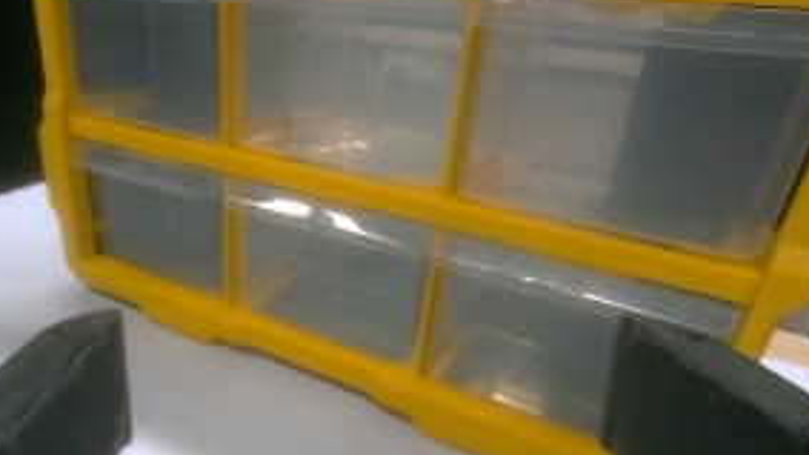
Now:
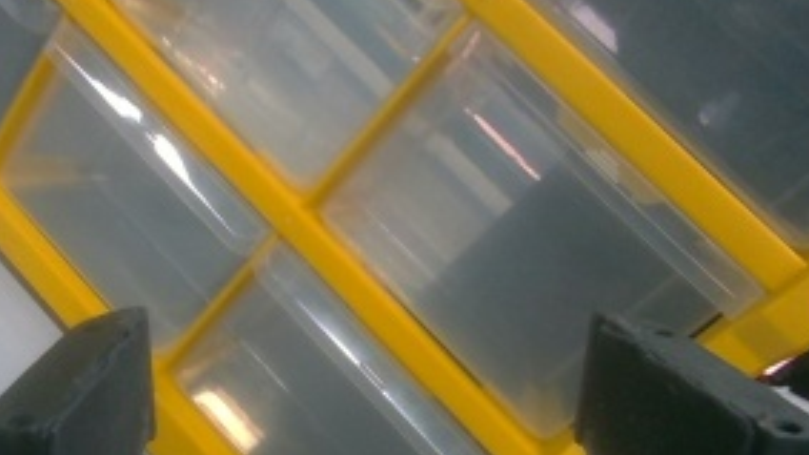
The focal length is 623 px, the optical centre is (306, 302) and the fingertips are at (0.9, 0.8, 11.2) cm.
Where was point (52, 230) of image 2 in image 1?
[294, 320]
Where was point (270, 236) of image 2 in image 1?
[434, 232]
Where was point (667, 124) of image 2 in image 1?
out of view
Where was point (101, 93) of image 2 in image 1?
[273, 209]
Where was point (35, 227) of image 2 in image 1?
[282, 325]
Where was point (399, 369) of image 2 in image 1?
[590, 272]
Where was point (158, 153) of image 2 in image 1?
[334, 224]
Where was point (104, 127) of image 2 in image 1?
[288, 230]
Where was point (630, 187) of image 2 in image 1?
[685, 18]
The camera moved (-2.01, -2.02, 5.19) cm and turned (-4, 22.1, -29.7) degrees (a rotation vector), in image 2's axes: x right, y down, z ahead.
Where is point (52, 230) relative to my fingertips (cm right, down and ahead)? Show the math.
Match in image 1: (294, 320)
Lens distortion: small
With the camera's turn undone = (294, 320) rotated by (4, -22.1, 29.7) degrees = (54, 203)
Shift in y = 203 - 230 = -27 px
Pixels from centre = 203 - 302 = -99 px
Depth = (focal length * move down - pixels from centre * move ahead) / shift = (623 * (-2.02) - (-99) * 5.19) / (-27) = (-1258.46 - (-513.81)) / (-27) = -744.65 / (-27) = 27.6 cm
Right of the camera = (x - centre x) * depth / focal length = (52 - 306) * 27.6 / 623 = -11.3 cm
Down from the camera = (y - centre y) * depth / focal length = (230 - 302) * 27.6 / 623 = -3.2 cm
Offset = (right, down, depth) - fingertips = (-11.3, -3.2, 27.6) - (0.9, 0.8, 11.2) = (-12.2, -4.0, 16.4) cm
Between the fingers? no
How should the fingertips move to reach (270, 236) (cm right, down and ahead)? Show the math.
Match in image 1: (434, 232)
Lens distortion: small
With the camera's turn undone = (434, 232) rotated by (4, -22.1, 29.7) degrees = (231, 201)
Shift in x = 231 - 270 = -39 px
Pixels from centre = 231 - 306 = -75 px
Depth = (focal length * move right - pixels from centre * move ahead) / shift = (623 * (-2.01) - (-75) * 5.19) / (-39) = (-1252.23 - (-389.25)) / (-39) = -862.98 / (-39) = 22.1 cm
Right of the camera = (x - centre x) * depth / focal length = (270 - 306) * 22.1 / 623 = -1.3 cm
Down from the camera = (y - centre y) * depth / focal length = (236 - 302) * 22.1 / 623 = -2.3 cm
Offset = (right, down, depth) - fingertips = (-1.3, -2.3, 22.1) - (0.9, 0.8, 11.2) = (-2.2, -3.1, 10.9) cm
Between the fingers? no
